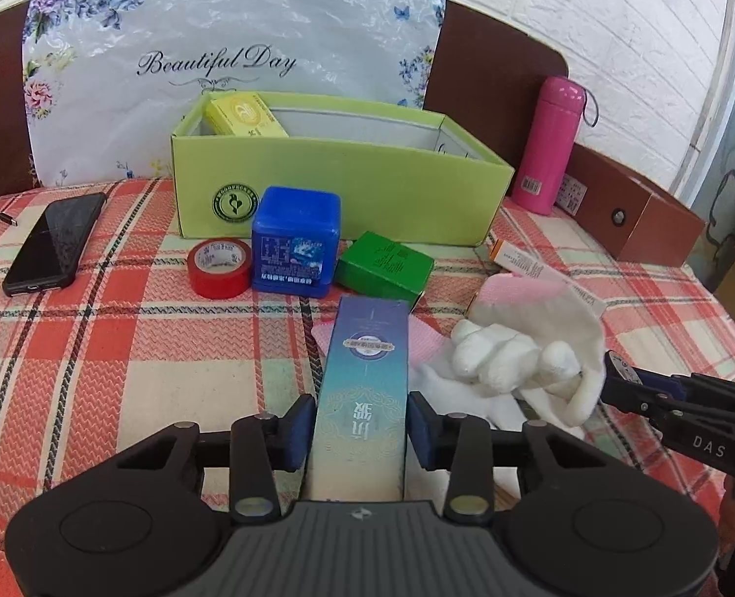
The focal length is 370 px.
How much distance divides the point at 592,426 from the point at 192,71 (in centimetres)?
48.6

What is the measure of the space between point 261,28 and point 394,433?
0.39 m

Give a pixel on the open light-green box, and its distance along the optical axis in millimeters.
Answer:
(345, 186), 269 millimeters

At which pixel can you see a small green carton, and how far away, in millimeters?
(385, 267), 255 millimeters

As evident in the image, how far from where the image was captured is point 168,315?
0.689 feet

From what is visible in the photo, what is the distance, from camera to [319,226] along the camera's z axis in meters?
0.22

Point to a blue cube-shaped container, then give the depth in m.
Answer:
[295,241], 0.216 m

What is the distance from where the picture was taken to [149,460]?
0.244 ft

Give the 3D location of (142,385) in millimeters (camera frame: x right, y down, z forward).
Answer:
(-124, 47, 171)

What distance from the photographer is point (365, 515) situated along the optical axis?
57 mm

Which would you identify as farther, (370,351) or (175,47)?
(175,47)

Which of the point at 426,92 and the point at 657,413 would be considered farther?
the point at 426,92

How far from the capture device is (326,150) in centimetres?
24.4

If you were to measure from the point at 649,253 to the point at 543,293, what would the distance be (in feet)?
1.38

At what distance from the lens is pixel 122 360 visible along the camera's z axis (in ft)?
0.58

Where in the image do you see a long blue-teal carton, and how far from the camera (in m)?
(366,377), 0.140 m

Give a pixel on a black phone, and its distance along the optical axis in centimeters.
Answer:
[55, 244], 22.1 centimeters

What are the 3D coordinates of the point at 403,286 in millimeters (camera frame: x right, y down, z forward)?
(24, -8, 245)

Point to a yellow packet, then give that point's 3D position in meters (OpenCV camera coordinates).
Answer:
(243,114), at (-0.117, -0.177, 0.303)

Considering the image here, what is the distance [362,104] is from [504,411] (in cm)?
34.7

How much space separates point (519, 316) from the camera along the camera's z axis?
21.6 cm

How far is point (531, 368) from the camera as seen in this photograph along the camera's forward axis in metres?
0.18

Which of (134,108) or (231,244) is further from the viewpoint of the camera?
(134,108)
